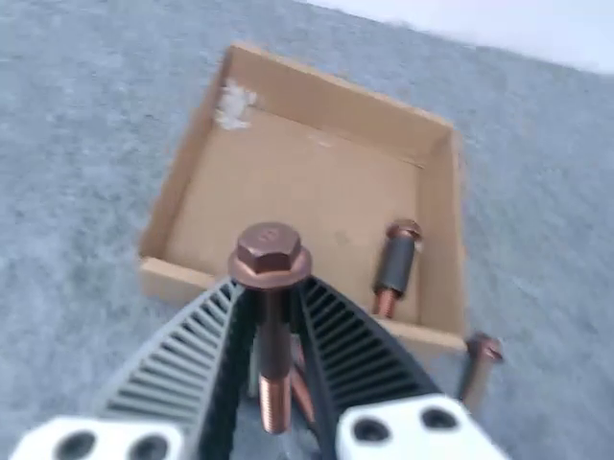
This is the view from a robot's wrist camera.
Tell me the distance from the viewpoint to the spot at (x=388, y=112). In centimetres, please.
It's roughly 28.1 cm from the lens.

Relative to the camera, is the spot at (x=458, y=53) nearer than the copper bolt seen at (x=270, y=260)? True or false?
false

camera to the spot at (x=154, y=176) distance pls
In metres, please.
That's 0.247 m.

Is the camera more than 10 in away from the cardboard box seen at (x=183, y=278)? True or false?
false

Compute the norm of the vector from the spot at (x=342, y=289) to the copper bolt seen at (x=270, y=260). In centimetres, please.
About 14.0 cm.

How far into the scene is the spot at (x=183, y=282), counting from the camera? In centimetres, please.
About 18.2 cm from the camera.

